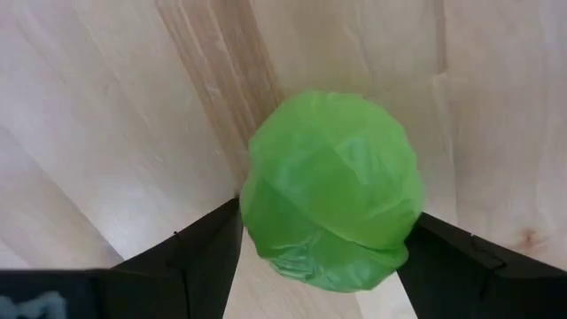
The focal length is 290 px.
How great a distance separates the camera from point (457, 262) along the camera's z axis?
65 millimetres

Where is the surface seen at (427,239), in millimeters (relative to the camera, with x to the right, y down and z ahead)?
(39, 21, 76)

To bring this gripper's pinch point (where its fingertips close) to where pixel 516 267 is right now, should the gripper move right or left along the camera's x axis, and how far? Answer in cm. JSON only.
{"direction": "right", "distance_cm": 3.6}

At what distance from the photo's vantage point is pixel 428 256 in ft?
0.250

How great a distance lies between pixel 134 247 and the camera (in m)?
0.115

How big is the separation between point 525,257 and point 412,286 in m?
0.032

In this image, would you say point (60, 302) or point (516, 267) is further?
point (516, 267)

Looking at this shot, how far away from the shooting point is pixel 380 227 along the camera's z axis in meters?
0.076

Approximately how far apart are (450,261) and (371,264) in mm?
19

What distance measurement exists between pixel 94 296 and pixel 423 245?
0.076 metres

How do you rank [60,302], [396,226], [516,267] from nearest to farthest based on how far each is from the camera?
[60,302] → [516,267] → [396,226]

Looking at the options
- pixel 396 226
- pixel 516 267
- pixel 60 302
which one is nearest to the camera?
pixel 60 302

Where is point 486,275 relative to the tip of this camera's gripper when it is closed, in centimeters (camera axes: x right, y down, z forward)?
(3.0, 0.4, -5.2)

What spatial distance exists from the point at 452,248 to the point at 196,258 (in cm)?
5.9

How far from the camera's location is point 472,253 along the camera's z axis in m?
0.063

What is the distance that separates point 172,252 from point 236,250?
3.1 centimetres

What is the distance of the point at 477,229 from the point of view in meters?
0.117

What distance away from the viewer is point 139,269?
5.7 cm

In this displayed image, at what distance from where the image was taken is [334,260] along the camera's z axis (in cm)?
7.6

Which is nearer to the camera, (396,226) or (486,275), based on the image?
(486,275)

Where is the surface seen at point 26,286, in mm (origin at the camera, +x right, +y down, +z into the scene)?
(-32, 15, 35)

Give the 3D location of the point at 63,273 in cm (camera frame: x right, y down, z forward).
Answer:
(-2.7, 1.4, 3.5)

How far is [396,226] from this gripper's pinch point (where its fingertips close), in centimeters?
3.8

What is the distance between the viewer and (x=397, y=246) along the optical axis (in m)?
0.080

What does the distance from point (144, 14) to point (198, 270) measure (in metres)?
0.067
